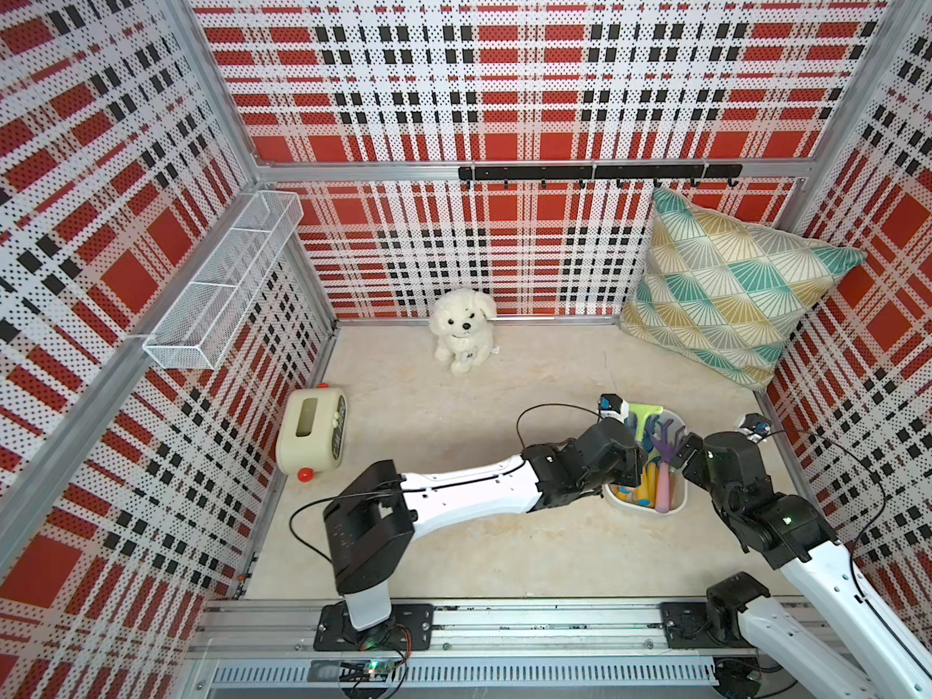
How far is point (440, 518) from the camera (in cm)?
46.6
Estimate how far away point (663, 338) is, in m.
1.104
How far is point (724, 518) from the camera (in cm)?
59.0
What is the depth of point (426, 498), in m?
0.472
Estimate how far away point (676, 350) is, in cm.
111.6
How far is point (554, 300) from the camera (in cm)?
126.7
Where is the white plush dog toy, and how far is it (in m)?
(461, 322), 0.995 m
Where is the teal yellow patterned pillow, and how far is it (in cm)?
(722, 289), 92.4 cm
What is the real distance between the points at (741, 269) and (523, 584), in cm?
77.5
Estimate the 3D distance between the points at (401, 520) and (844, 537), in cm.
92.5
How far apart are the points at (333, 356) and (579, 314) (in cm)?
71.3
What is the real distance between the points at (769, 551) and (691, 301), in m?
0.595
